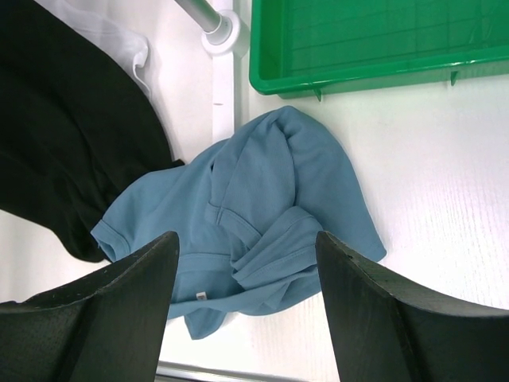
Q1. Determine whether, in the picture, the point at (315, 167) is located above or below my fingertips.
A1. above

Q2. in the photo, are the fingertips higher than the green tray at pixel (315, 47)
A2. no

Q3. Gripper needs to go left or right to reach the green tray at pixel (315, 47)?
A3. right

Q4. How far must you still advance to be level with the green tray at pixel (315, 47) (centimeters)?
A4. 27.4

